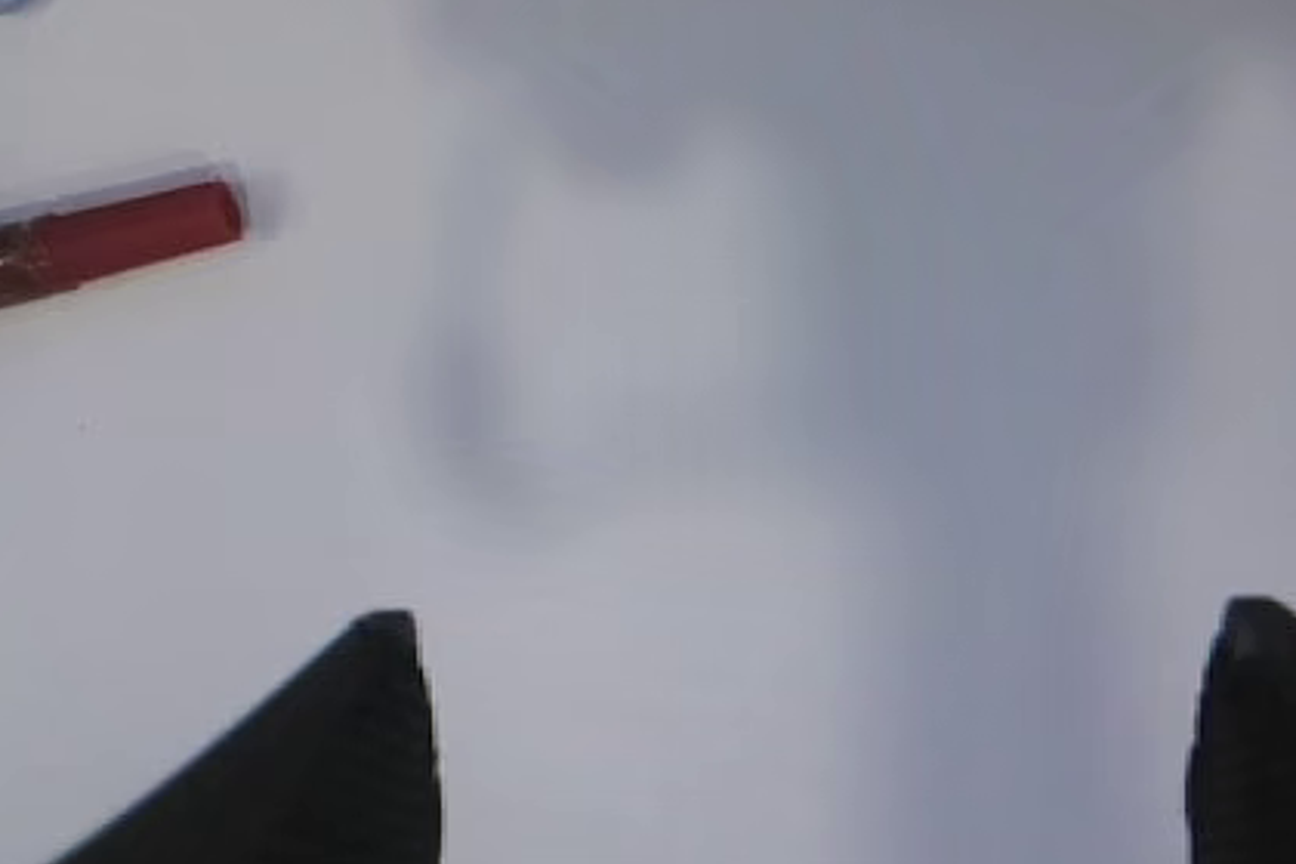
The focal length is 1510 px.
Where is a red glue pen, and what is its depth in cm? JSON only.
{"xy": [35, 254], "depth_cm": 26.4}
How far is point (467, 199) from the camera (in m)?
0.279
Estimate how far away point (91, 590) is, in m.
0.282
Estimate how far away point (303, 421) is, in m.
0.282
